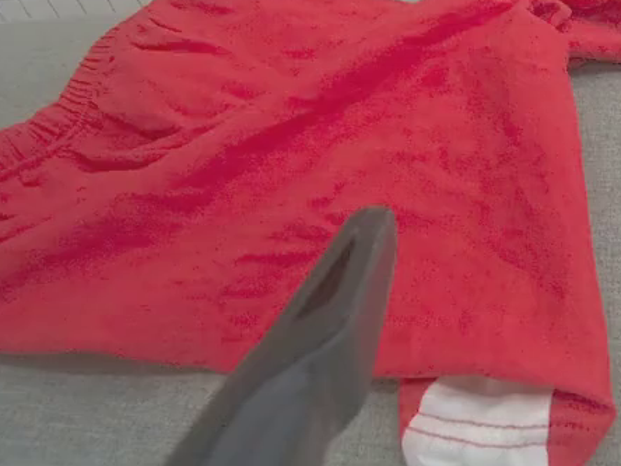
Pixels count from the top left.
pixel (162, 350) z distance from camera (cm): 23.6
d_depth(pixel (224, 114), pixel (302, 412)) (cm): 21.2
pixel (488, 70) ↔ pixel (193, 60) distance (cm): 13.4
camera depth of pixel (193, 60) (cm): 31.2
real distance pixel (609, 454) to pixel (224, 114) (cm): 19.1
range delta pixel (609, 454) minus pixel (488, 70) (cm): -6.1
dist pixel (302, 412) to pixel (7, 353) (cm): 21.9
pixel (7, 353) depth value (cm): 27.2
